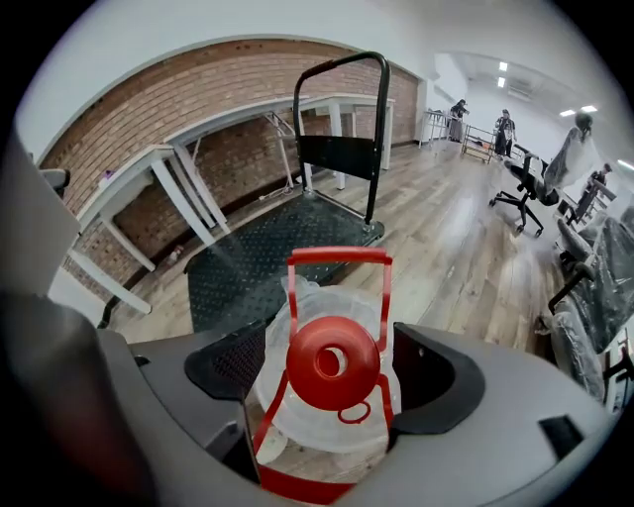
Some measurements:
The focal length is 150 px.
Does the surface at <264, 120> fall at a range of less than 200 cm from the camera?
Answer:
yes
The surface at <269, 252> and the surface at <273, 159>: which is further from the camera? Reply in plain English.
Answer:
Of the surface at <269, 252> and the surface at <273, 159>, the one with the larger depth is the surface at <273, 159>.
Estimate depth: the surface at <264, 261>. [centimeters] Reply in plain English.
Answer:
The depth of the surface at <264, 261> is 59.1 cm.
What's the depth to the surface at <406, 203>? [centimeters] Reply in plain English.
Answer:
Judging by eye, the surface at <406, 203> is 103.9 cm from the camera.
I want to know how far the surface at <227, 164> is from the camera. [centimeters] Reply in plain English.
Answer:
The surface at <227, 164> sits 101.3 cm from the camera.
